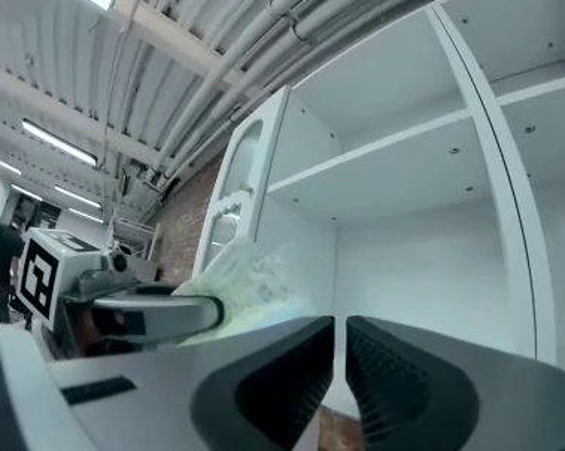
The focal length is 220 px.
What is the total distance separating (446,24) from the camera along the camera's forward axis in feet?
0.724

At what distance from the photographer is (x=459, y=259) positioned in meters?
0.335

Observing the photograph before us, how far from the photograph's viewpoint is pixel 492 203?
0.302 m

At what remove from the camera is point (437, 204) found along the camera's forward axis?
381 millimetres

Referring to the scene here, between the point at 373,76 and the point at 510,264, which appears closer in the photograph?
the point at 510,264

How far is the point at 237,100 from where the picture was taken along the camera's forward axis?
56.97 inches

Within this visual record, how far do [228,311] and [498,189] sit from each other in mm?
260

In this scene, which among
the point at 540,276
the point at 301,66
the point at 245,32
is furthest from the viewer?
the point at 301,66

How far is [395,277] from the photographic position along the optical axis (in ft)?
1.418

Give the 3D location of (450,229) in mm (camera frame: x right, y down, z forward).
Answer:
(326, 14, 362)

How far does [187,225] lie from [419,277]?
6.842 feet

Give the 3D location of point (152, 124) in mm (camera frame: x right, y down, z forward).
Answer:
(-1586, -1156, 2466)

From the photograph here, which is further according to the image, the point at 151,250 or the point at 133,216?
the point at 133,216

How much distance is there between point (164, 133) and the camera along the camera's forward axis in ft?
8.547

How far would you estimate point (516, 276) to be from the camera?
0.118 meters

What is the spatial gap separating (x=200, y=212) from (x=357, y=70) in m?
1.713

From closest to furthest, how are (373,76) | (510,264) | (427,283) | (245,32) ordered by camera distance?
(510,264) → (427,283) → (373,76) → (245,32)

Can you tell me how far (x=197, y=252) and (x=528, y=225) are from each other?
0.696 m

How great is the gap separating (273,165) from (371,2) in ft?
3.205

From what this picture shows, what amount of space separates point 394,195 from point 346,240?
21.0 cm

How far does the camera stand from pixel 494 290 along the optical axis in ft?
0.895

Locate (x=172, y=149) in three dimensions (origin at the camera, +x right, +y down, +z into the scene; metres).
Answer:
(-1.133, -0.739, 2.181)

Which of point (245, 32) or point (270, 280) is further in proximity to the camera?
point (245, 32)
